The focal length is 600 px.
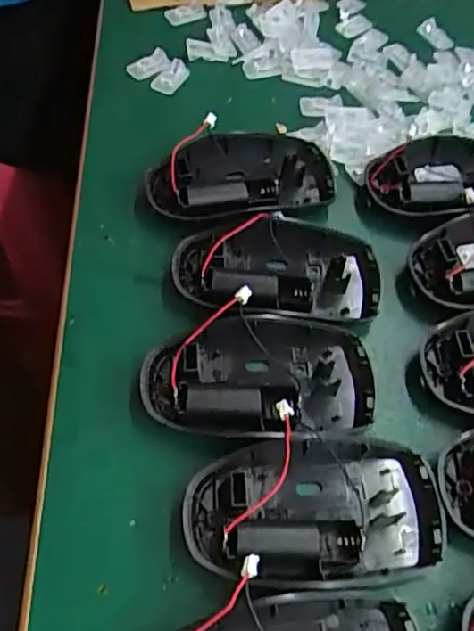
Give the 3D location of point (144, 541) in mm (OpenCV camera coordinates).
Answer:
(-38, 92, 242)

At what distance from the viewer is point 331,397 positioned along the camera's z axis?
27.6cm

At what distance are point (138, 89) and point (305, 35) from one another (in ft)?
0.416

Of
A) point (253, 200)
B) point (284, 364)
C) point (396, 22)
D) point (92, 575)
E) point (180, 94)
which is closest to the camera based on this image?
point (92, 575)

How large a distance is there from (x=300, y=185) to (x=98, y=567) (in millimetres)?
227

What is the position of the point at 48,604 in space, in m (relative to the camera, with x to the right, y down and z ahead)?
(-0.072, 0.111, 0.229)

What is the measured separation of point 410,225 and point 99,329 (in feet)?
0.580

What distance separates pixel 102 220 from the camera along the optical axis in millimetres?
329

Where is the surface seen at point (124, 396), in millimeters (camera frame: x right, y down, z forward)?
(-52, 37, 278)

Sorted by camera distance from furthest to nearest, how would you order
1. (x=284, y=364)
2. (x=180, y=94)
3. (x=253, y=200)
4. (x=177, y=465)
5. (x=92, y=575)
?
(x=180, y=94)
(x=253, y=200)
(x=284, y=364)
(x=177, y=465)
(x=92, y=575)

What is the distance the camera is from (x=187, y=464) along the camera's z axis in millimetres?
260

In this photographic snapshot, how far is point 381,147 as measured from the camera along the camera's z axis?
36.3 centimetres

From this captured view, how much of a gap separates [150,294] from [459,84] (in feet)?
0.894

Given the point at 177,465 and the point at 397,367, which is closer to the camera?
the point at 177,465

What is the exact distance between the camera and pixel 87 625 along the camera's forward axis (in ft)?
0.743

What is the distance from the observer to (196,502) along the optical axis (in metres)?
0.243

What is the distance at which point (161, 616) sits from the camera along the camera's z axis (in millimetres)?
230

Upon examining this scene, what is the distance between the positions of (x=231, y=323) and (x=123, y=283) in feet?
0.217

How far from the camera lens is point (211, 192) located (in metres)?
0.325

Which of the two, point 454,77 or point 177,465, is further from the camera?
point 454,77

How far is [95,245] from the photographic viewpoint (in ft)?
1.062

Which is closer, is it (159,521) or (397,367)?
(159,521)
